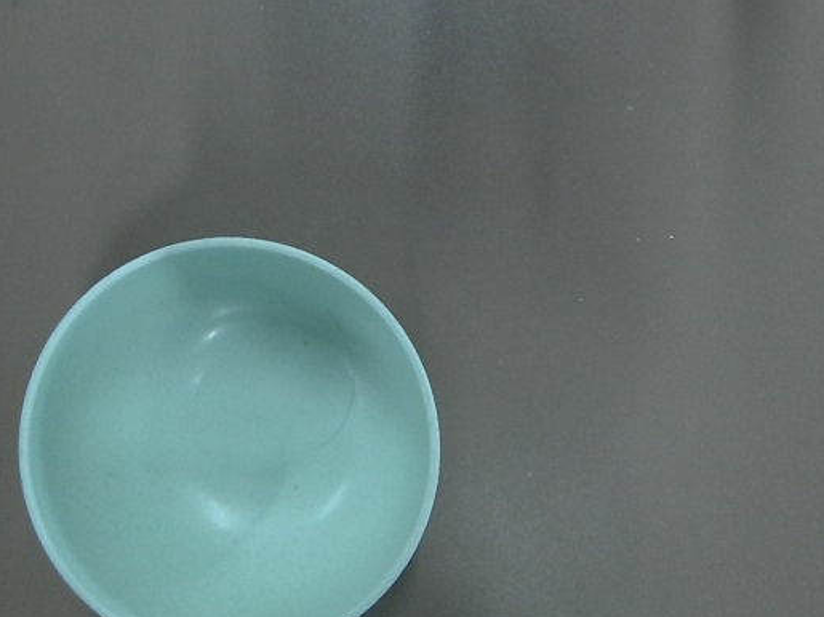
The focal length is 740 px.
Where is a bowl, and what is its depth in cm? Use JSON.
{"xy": [231, 427], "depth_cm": 28.7}
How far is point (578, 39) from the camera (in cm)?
29.2
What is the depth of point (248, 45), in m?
0.294
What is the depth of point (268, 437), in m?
0.288
